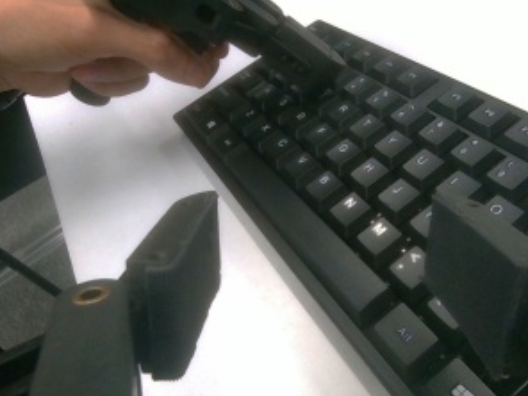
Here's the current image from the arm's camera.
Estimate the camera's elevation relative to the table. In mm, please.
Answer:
157 mm
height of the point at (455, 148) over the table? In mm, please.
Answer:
23 mm
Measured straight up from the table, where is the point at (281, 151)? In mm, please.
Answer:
20 mm
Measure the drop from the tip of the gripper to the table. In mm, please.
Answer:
67 mm
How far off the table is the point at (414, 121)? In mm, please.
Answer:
22 mm
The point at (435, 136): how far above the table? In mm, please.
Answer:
23 mm
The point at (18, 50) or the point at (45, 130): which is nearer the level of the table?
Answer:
the point at (45, 130)
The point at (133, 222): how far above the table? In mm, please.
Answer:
0 mm
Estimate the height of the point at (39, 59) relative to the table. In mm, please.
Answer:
86 mm
